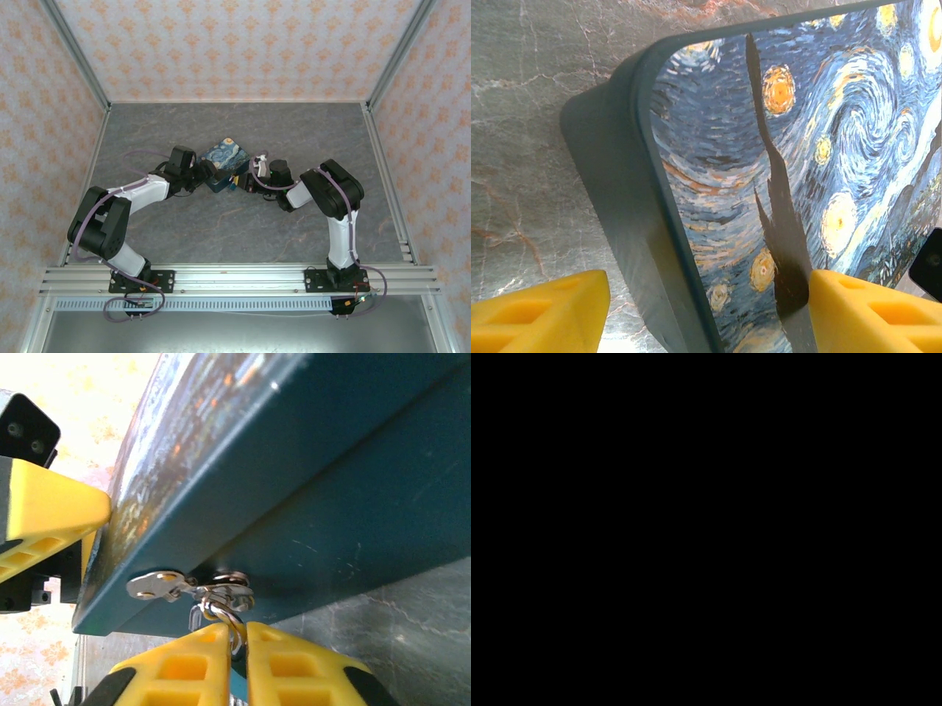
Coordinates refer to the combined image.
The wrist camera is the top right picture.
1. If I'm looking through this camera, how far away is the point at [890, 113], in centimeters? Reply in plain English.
I'd say 11.5 centimeters.
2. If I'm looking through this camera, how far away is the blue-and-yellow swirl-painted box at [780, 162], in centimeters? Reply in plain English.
I'd say 7.8 centimeters.
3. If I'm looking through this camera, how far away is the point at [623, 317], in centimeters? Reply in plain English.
I'd say 13.5 centimeters.
